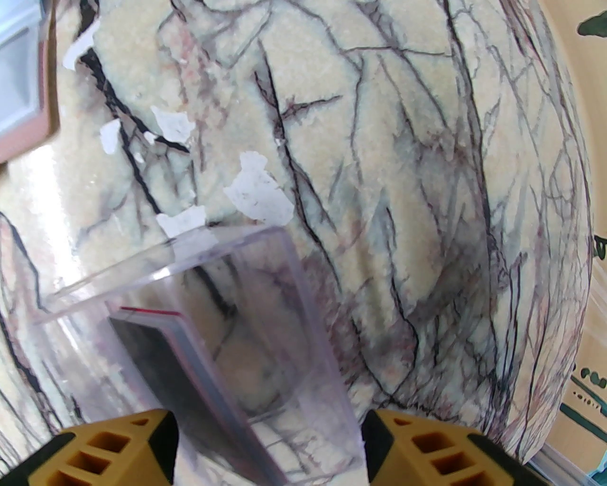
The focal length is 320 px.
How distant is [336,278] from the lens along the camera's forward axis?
6.02 inches

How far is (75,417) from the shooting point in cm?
14.0

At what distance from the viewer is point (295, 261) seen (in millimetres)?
148

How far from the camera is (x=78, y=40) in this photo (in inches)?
4.33

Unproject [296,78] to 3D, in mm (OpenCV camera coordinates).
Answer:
(11, -78, 134)

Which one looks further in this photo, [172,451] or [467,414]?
[467,414]

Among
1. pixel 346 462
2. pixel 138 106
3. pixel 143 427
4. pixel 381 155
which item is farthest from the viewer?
pixel 346 462

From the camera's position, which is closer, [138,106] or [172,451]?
[172,451]

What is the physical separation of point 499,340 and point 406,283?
0.388ft

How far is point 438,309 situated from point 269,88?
0.153m

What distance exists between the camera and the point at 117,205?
0.424 feet

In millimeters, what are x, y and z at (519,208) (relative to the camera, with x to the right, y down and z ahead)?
(175, -26, 172)

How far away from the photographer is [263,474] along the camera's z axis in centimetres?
9.5

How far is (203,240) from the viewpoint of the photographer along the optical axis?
139 mm

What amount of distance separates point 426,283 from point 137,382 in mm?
166

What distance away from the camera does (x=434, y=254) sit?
0.162m

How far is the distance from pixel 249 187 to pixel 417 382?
0.519ft
